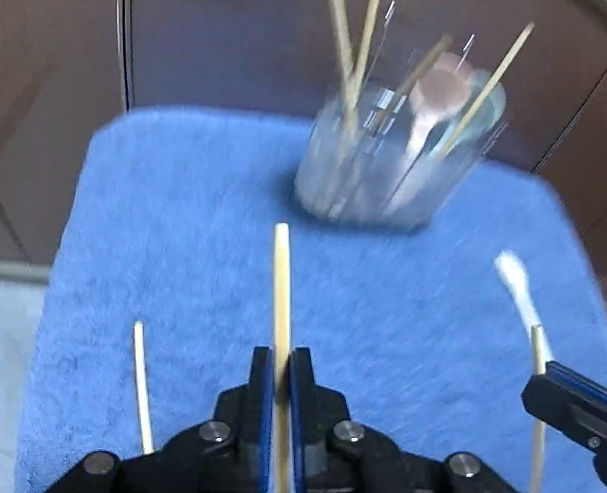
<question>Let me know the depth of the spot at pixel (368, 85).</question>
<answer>9.9in.</answer>
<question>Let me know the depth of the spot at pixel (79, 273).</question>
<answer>9.4in.</answer>
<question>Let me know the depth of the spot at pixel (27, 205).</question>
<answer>18.1in.</answer>
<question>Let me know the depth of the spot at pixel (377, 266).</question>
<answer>12.0in.</answer>
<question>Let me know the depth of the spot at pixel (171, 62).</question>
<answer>12.8in.</answer>
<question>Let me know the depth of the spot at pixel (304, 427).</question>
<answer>3.1in.</answer>
